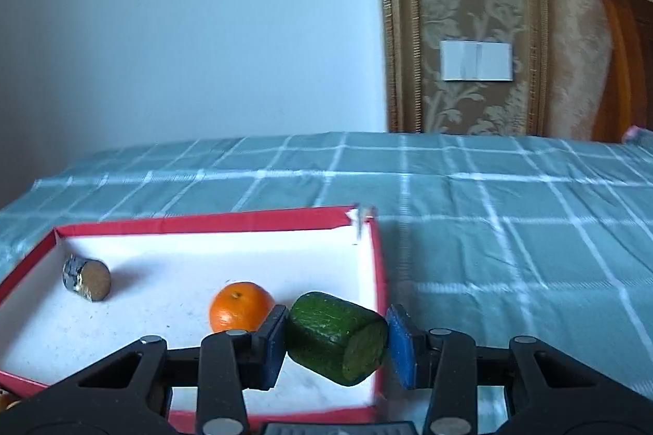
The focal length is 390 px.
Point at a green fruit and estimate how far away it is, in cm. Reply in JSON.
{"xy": [337, 338], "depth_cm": 11.6}
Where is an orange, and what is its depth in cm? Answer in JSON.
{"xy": [242, 305], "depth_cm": 21.8}
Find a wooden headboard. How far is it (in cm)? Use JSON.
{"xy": [642, 84], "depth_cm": 73.2}
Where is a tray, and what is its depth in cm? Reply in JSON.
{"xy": [34, 333], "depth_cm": 23.0}
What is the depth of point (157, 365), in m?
0.074
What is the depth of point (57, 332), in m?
0.233
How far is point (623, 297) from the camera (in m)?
0.233
